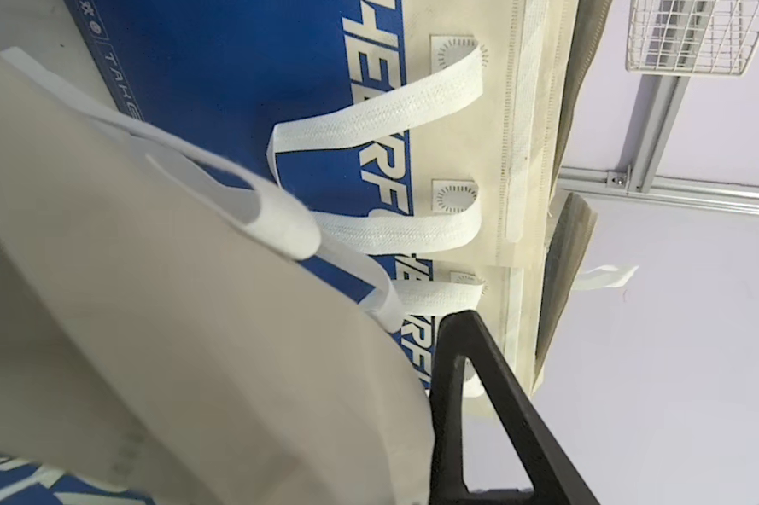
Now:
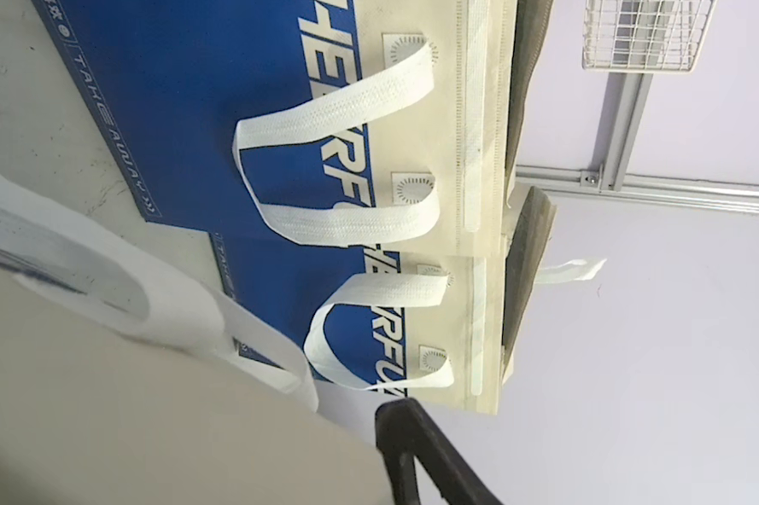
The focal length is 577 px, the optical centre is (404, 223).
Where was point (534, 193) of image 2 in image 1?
[573, 198]
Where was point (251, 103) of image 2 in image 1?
[289, 106]
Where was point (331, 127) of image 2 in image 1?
[373, 132]
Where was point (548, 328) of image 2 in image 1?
[579, 337]
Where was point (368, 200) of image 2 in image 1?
[406, 208]
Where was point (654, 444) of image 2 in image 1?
[682, 455]
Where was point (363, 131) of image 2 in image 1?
[405, 137]
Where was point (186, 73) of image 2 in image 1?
[221, 74]
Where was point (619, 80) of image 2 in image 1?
[653, 82]
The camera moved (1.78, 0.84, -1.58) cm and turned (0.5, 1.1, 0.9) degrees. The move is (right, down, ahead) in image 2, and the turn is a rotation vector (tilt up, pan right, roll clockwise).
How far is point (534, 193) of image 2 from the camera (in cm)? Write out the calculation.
Same point in image 1: (573, 198)
Lens distortion: small
Corrected for the turn = (573, 198) rotated by (-0.5, -1.1, -0.9) degrees = (561, 201)
Shift in x = 561 - 534 = 27 px
Pixels from centre = 561 - 404 = 157 px
Depth = (focal length * move right - pixels from centre * move ahead) / shift = (577 * 1.78 - 157 * (-1.58)) / 27 = (1027.06 - (-248.06)) / 27 = 1275.12 / 27 = 47.2 cm
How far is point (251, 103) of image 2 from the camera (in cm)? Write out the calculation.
Same point in image 1: (289, 106)
Lens distortion: small, but non-square pixels can throw off triangulation
Depth ~ 33.8 cm
